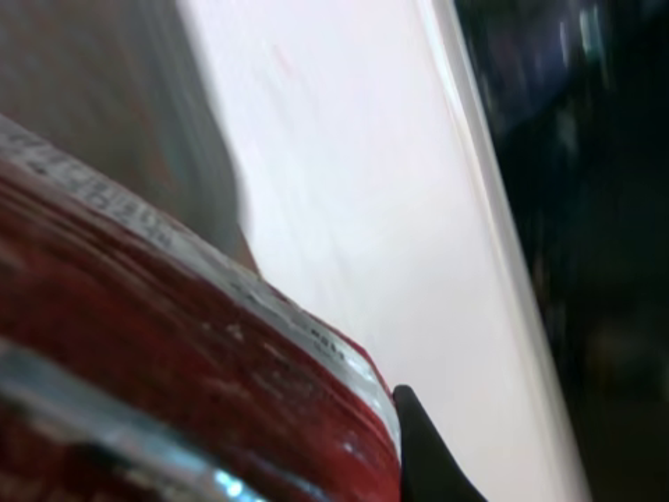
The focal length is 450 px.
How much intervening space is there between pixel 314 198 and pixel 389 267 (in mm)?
136

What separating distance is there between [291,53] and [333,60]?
55 millimetres

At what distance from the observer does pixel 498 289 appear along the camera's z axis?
1.811 feet

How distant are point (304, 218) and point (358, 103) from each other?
17.2 centimetres

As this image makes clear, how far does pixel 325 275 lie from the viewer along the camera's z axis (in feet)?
2.116

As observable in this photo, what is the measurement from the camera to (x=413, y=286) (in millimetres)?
595

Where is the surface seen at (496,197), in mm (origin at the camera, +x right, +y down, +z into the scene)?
(194, -64, 530)

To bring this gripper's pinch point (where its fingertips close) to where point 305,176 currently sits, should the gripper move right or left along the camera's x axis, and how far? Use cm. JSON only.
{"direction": "left", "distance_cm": 4.1}

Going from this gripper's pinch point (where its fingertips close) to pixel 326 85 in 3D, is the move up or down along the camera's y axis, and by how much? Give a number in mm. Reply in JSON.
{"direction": "up", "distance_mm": 235}

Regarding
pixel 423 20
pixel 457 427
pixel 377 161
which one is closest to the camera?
pixel 423 20

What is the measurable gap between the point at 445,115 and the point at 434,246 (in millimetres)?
159

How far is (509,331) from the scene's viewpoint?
1.843ft

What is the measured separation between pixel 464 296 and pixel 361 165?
0.694 feet

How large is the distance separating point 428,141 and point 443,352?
281 millimetres

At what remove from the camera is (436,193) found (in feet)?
1.778

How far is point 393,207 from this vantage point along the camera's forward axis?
57.0 cm

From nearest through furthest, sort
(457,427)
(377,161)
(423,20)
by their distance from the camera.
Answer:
1. (423,20)
2. (377,161)
3. (457,427)

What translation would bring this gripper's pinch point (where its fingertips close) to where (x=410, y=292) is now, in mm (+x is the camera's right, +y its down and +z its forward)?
(98, 21, 503)

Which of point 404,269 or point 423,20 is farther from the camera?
point 404,269

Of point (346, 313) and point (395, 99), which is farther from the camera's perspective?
point (346, 313)

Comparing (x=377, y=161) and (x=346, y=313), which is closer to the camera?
(x=377, y=161)

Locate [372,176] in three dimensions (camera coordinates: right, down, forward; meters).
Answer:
(0.049, -0.094, 0.569)

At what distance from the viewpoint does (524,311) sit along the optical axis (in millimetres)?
555

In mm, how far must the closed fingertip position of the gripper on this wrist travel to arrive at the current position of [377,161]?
488

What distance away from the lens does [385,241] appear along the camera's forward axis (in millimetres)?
591

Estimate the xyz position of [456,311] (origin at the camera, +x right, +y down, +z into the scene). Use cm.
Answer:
(15.9, 7.9, 58.1)

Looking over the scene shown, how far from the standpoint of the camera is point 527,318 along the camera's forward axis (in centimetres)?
55.5
